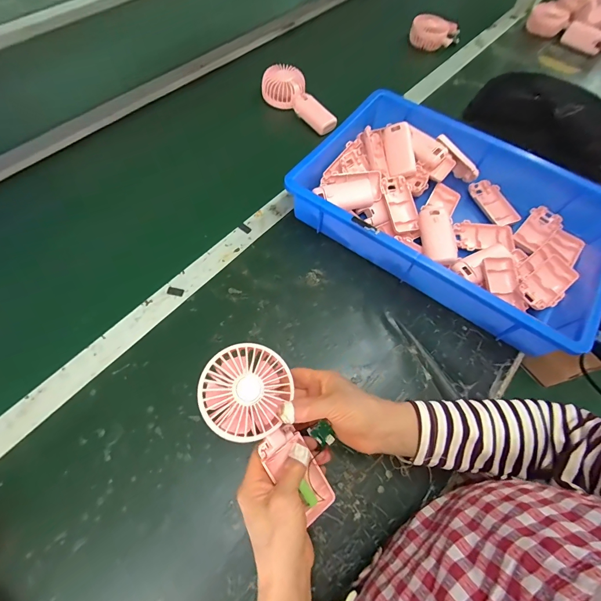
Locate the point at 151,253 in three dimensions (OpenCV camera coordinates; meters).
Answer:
(-0.283, -0.090, 0.616)

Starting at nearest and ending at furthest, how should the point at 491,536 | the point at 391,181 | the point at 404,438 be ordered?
the point at 491,536 → the point at 404,438 → the point at 391,181

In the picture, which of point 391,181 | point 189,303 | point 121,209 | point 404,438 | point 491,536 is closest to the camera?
point 491,536

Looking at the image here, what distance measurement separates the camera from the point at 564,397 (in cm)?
116.7

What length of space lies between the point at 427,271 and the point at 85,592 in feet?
1.647

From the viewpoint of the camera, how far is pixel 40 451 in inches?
14.34

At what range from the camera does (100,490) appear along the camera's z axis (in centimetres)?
34.8

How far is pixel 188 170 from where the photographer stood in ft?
2.001

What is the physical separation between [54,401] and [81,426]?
4.8cm

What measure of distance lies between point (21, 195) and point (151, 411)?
457mm

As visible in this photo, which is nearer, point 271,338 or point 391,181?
point 271,338

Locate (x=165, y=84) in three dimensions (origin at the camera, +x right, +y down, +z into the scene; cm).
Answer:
(-27.5, -43.9, 66.0)

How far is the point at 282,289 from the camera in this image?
47.7 cm

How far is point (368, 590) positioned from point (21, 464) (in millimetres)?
380

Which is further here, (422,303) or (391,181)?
(391,181)

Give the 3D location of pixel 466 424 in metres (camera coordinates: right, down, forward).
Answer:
(0.163, 0.122, 0.320)

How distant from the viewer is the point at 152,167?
61.1cm

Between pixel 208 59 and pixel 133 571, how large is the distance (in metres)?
0.871

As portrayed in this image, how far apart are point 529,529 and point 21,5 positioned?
135.4 centimetres

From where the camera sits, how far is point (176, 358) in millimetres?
417

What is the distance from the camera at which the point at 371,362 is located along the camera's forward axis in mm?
434

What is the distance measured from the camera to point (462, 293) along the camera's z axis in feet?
1.358

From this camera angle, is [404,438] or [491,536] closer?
[491,536]
